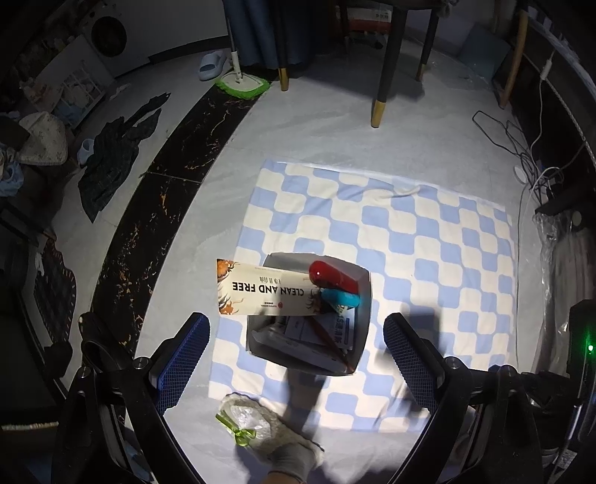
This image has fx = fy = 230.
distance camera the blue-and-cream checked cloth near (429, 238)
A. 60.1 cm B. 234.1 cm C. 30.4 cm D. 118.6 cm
A
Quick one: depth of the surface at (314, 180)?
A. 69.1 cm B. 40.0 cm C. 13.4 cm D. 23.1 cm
A
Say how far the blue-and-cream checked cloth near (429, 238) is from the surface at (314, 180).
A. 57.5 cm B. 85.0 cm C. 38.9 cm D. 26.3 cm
C
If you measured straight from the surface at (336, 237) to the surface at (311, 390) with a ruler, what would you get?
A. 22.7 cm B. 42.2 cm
B
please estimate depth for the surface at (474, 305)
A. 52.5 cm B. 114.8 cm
A
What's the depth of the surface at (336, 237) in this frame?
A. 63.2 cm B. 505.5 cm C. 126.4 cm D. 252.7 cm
A
